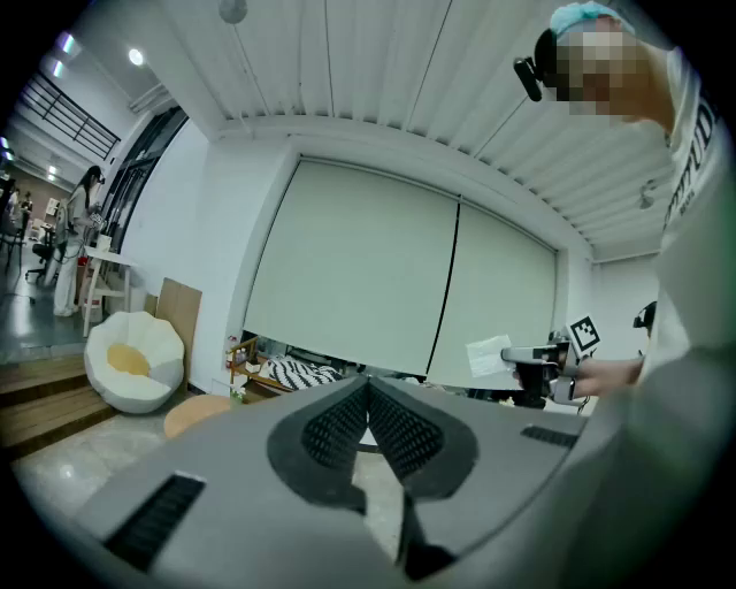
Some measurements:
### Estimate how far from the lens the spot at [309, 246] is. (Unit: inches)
About 58.6 inches.

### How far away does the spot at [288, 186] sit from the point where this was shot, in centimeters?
About 150.7 centimeters.

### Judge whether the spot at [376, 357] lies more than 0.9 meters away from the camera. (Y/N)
Y.

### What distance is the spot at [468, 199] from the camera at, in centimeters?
About 165.5 centimeters.

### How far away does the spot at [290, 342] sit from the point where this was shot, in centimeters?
About 142.6 centimeters.

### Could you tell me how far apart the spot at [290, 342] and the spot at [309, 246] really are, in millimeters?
About 869 millimeters.

